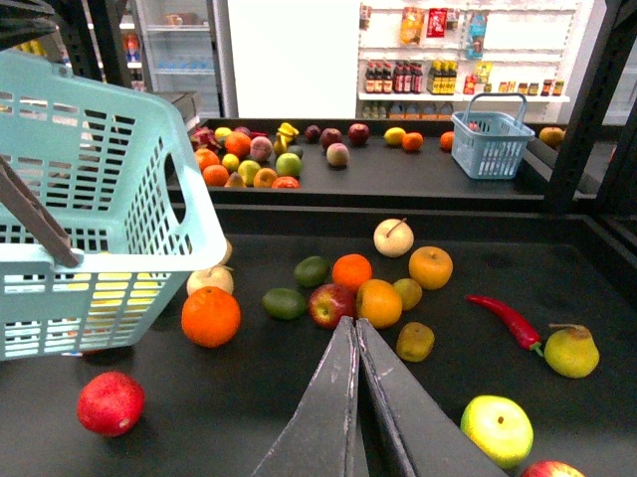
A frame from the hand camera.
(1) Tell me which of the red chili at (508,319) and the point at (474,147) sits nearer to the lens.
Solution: red chili at (508,319)
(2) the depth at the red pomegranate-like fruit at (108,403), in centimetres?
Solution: 50.5
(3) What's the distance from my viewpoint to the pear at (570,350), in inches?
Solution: 23.8
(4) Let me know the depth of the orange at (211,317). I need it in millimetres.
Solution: 633
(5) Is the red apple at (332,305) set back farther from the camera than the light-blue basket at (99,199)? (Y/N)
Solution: Y
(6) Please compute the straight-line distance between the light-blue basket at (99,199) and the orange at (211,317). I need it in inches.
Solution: 9.5
